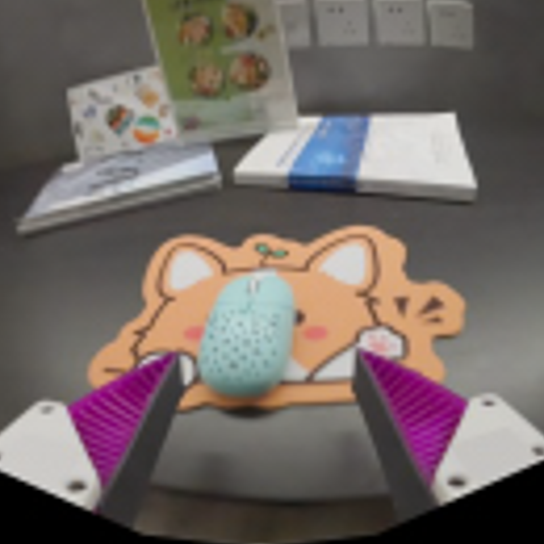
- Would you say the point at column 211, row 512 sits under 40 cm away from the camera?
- no
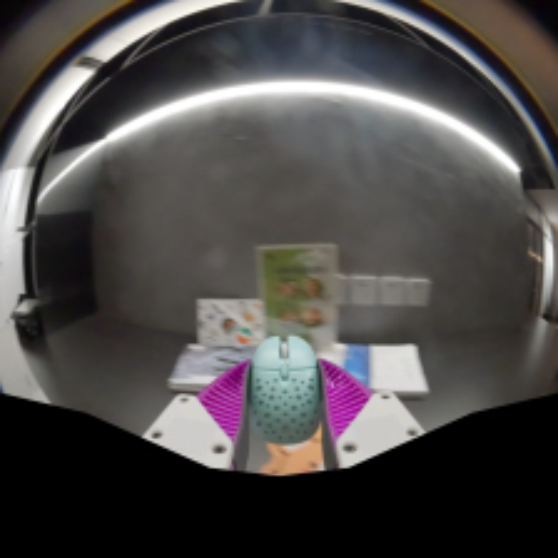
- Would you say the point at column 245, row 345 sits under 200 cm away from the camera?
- yes
